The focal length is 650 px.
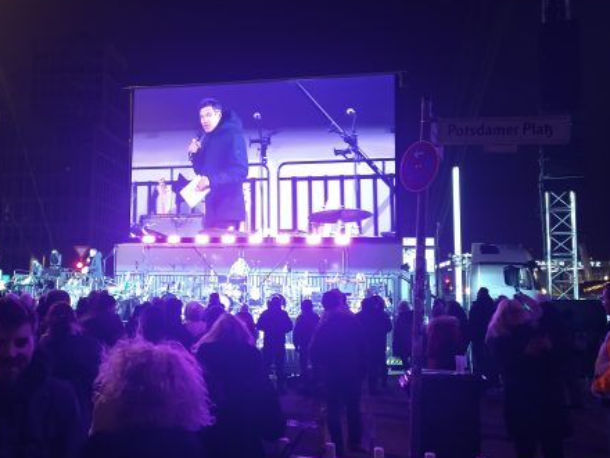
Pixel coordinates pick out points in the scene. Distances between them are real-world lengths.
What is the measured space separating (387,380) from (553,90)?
756cm

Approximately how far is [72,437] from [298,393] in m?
10.4

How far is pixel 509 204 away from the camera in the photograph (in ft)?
113

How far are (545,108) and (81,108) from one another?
169 ft

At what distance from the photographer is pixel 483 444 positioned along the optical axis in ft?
30.5

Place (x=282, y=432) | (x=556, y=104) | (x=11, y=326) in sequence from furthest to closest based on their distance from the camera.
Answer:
(x=556, y=104) > (x=282, y=432) > (x=11, y=326)

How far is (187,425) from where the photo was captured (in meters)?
2.11

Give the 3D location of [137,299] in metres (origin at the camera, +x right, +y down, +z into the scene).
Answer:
(-4.51, 1.89, 17.33)

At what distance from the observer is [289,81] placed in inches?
995

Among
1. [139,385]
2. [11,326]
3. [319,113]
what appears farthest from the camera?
[319,113]

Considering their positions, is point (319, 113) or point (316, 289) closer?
point (316, 289)

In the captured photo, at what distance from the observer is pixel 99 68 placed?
5846 centimetres

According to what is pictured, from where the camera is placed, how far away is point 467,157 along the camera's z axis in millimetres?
33710

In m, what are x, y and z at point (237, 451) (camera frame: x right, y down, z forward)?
(-0.41, 1.34, 3.96)

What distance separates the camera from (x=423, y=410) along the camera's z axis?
20.6ft

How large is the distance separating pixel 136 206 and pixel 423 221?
803 inches

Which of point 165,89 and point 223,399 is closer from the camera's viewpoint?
point 223,399

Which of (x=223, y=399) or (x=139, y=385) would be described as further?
(x=223, y=399)

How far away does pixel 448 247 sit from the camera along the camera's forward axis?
3330 cm

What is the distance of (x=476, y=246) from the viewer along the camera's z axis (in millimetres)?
20137

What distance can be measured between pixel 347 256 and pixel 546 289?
20.0 ft

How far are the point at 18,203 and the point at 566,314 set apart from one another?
186 feet

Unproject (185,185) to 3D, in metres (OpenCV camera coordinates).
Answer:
(-4.55, -1.65, 24.38)
